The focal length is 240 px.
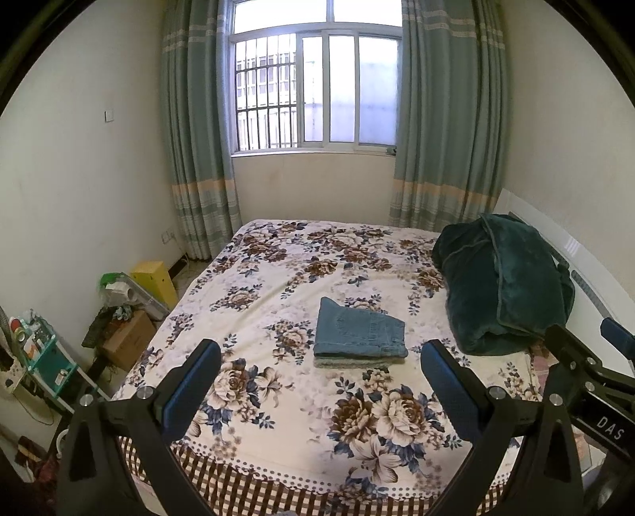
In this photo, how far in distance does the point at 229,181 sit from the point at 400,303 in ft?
5.076

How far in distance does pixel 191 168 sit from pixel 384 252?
1.633 metres

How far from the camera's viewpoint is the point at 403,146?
4.737ft

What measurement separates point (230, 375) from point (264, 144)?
1.810m

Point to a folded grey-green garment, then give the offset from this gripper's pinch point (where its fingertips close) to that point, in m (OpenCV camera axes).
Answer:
[349, 363], offset (0.105, 0.284, 0.625)

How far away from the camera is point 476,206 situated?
152.8cm

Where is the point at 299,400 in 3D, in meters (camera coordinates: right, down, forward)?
(-0.054, 0.398, 0.650)

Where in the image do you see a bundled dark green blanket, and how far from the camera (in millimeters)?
[504, 286], 687 millimeters

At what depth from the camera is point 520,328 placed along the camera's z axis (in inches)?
23.58

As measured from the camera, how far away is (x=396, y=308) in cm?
98.3

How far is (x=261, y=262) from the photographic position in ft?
4.183

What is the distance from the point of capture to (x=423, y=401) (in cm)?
63.2

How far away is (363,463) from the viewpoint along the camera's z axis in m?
0.483

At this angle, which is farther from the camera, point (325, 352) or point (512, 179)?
point (512, 179)

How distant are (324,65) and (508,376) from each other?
7.053 feet

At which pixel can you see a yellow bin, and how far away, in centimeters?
(155, 280), 144.1 centimeters

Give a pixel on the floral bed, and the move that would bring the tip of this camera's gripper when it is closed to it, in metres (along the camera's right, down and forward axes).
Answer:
[277,397], offset (-0.122, 0.357, 0.523)

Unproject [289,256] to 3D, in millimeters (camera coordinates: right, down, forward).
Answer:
(-157, -61, 1313)

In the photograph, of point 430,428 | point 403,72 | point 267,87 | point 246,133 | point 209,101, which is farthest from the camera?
point 246,133

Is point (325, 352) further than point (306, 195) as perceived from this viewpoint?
No

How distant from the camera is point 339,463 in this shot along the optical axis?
483 millimetres
